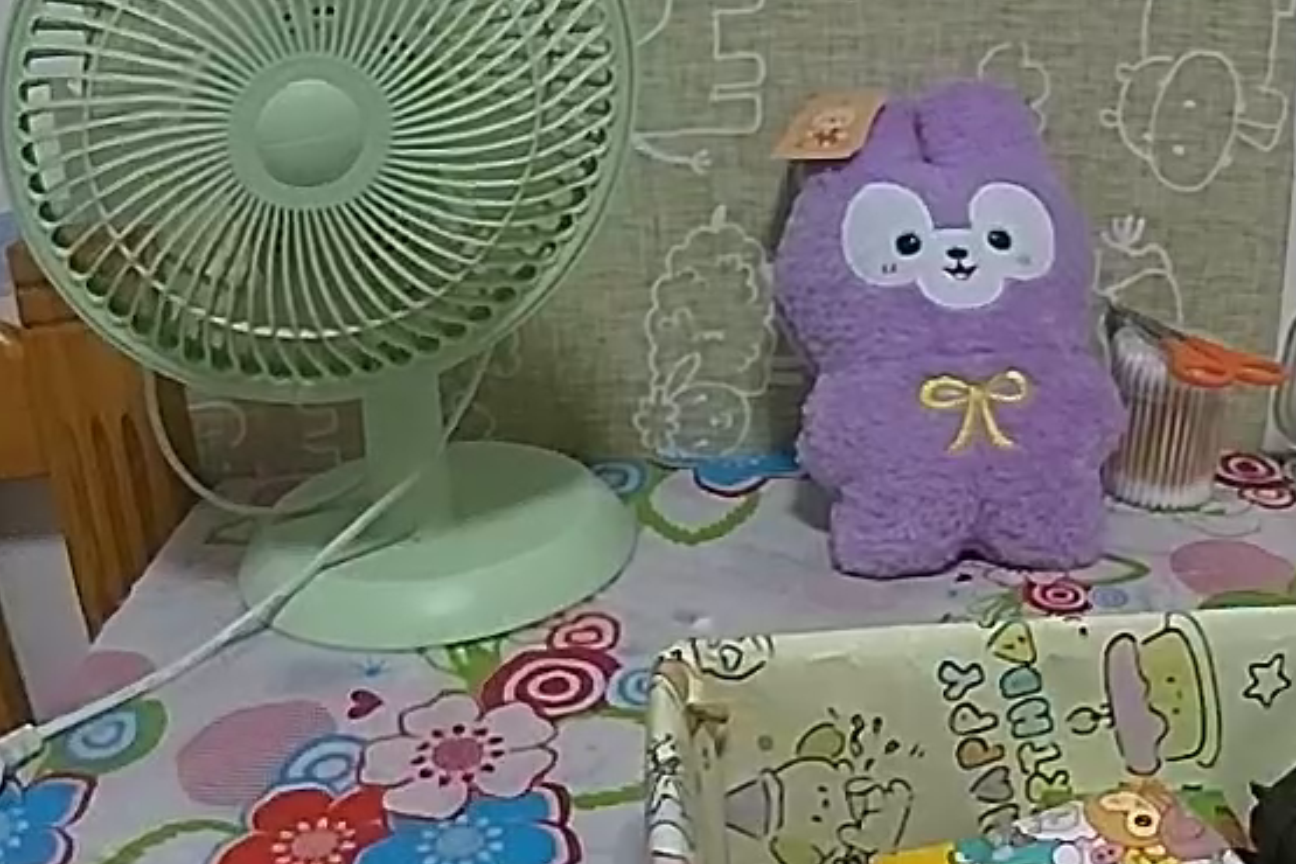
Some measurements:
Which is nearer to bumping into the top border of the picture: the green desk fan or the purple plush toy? the green desk fan
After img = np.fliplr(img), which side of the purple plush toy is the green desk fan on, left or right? right
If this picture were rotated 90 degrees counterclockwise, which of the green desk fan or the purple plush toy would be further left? the green desk fan
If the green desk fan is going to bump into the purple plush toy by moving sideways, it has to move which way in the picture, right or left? right
